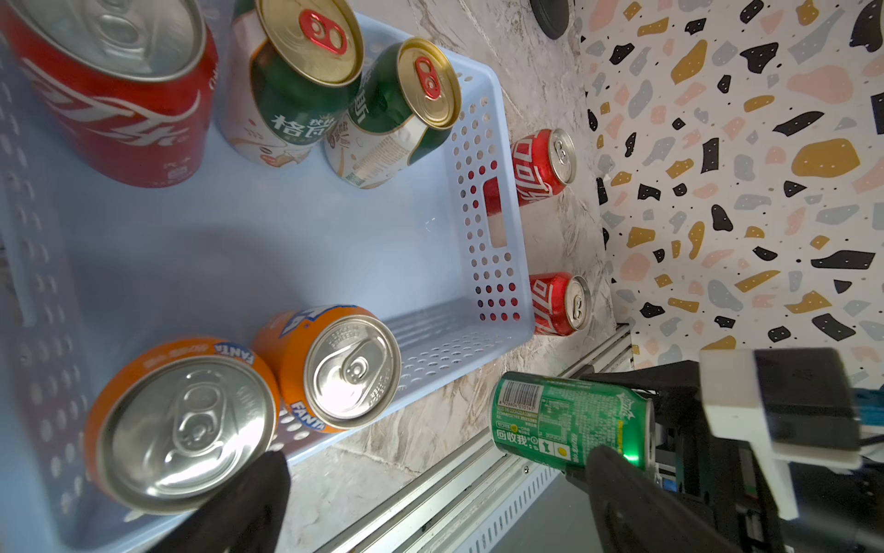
Distance, please: fingertips to the orange can @ (182, 419). Use a full sentence. Measured at the fingertips, my distance to the orange can @ (182, 419) is 9.7 cm.
For alignment with the dark green-and-white aluminium can @ (400, 118), how should the TCP move sideways and vertically in the tool frame? Use a full sentence. To center the dark green-and-white aluminium can @ (400, 118) on the tool axis, the gripper moves 2.2 cm to the left and 8.9 cm up.
How far away along the pointing direction is the red can @ (560, 291) from the gripper fingertips? Use a full sentence. The forward offset of the red can @ (560, 291) from the gripper's fingertips along the approach axis is 21.4 cm.
If the gripper were to line up with the bright green Sprite can @ (554, 417), would it shift left or right? Use a full sentence. The side of the gripper that the bright green Sprite can @ (554, 417) is on is the right.
Still short of the dark green-and-white aluminium can @ (400, 118) after the jaws advance 6.2 cm straight ahead? Return a boolean. true
